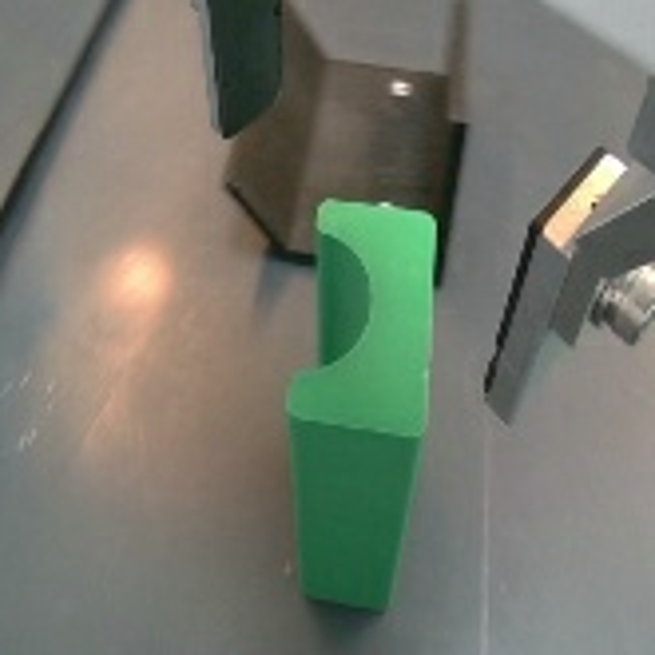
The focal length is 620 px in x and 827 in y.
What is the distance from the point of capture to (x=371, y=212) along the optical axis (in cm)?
18.8

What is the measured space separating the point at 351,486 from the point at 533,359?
6.9 cm

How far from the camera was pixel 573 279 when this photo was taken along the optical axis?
0.11 m

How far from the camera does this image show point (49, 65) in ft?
1.18

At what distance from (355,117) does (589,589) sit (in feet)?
0.72

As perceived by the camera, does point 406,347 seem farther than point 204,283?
No

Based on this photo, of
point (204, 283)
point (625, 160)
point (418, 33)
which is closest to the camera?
point (204, 283)

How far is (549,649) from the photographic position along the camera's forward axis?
0.745 feet

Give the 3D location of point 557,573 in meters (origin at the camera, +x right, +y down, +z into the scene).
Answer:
(0.090, 0.072, 0.240)

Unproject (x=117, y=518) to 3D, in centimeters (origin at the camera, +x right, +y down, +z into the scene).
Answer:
(-8.6, 5.8, 25.1)

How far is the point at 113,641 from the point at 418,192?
21.3 centimetres

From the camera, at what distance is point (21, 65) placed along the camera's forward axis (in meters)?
0.34

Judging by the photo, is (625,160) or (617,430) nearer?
(617,430)

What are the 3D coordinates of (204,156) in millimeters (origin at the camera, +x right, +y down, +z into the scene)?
(-69, -72, 350)

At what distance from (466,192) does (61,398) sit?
8.58 inches

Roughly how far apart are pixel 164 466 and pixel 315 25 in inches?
9.76

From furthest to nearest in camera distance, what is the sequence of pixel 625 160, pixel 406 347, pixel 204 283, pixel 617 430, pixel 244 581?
pixel 625 160, pixel 204 283, pixel 617 430, pixel 244 581, pixel 406 347

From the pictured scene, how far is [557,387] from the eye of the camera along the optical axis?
0.917 feet

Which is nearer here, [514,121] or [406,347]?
[406,347]

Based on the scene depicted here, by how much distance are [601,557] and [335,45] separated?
275 millimetres

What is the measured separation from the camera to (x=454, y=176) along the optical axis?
263 millimetres

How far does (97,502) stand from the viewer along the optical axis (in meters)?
0.25

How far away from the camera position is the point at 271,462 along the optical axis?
26.2 cm
